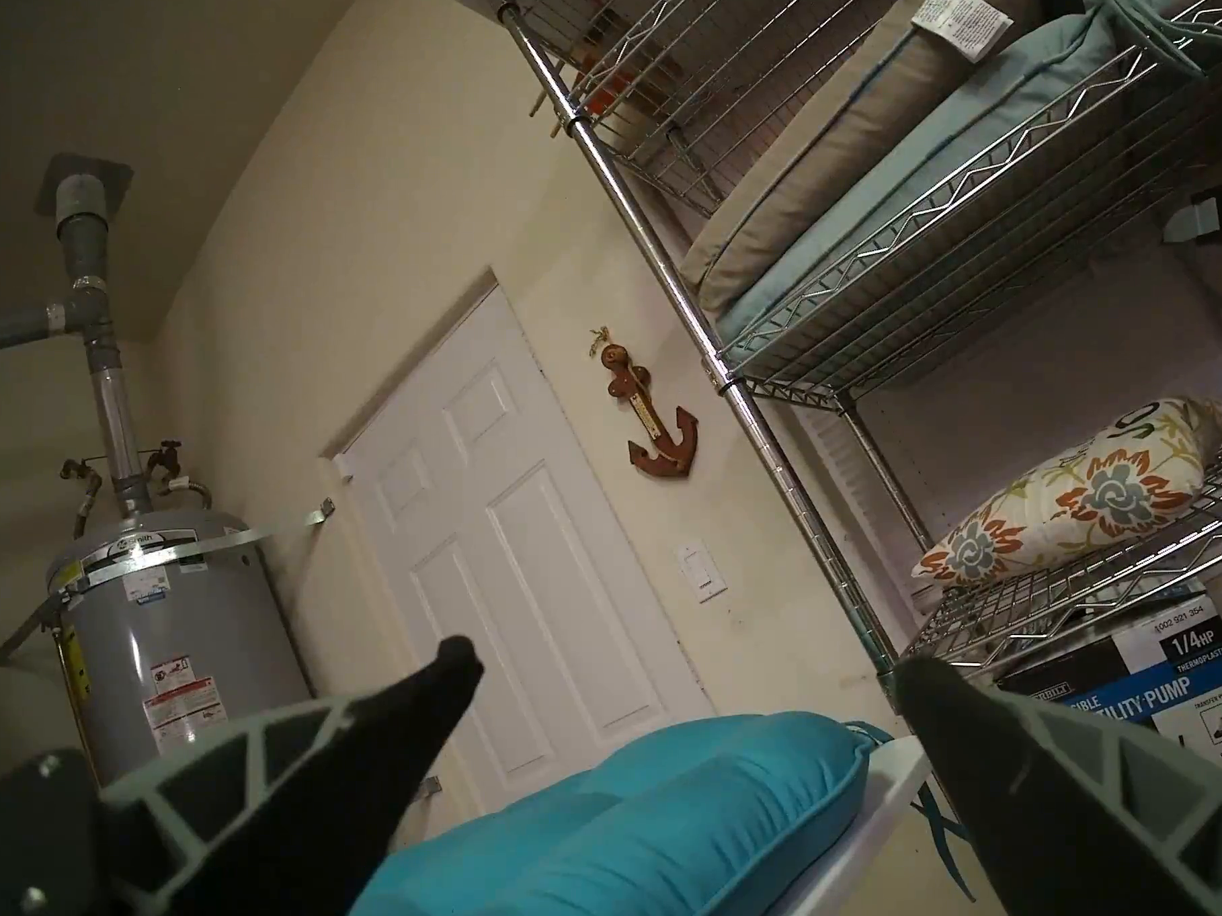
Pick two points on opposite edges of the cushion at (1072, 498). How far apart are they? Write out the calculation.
True span ≈ 10.2 cm
Edge pixels: (1050, 460), (1102, 548)
Span in pixels = √((1102 − 1050)² + (548 − 460)²) = 102 px
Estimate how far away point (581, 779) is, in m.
0.613
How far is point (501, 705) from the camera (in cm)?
162.2
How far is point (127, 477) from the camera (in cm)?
185.3
